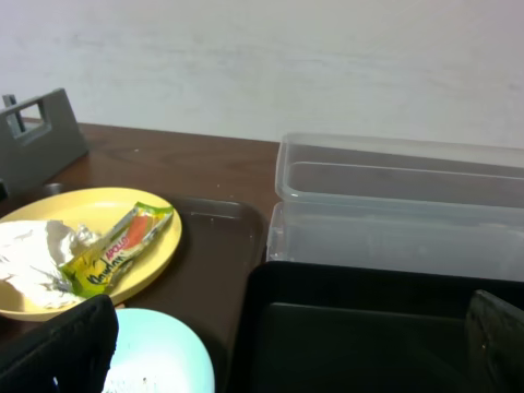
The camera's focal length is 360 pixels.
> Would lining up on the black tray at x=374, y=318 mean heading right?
yes
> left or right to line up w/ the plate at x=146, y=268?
The answer is left.
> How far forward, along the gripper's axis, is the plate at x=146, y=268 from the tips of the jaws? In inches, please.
About 7.7 in, forward only.
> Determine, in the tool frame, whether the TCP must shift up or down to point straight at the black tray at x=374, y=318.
It's down.
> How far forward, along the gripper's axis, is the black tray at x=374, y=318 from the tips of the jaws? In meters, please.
0.159 m in the pointing direction.
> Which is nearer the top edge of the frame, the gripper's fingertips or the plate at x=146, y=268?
The plate at x=146, y=268 is closer to the top edge than the gripper's fingertips.
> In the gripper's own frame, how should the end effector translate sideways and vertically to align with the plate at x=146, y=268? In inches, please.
It's 5.0 in left and 4.9 in down in the gripper's frame.
